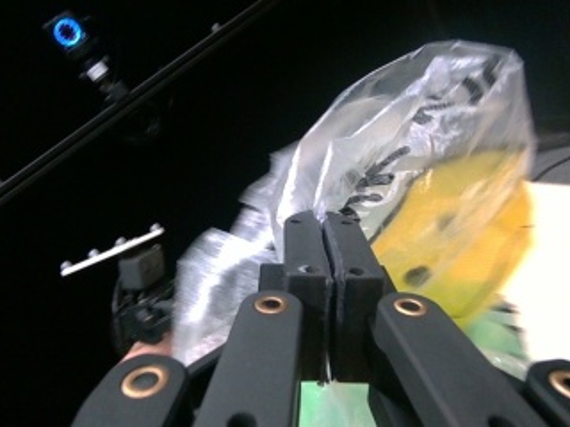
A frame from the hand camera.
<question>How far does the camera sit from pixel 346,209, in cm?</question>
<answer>It's roughly 12.4 cm from the lens.</answer>
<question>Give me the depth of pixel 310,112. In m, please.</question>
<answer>Maybe 1.162 m.</answer>
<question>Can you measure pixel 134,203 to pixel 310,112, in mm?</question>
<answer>roughly 569 mm</answer>
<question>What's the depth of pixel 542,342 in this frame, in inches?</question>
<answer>It's 13.3 in away.</answer>
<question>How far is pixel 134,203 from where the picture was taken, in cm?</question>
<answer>Maybe 103.1 cm.</answer>
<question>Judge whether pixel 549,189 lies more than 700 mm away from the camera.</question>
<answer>no</answer>
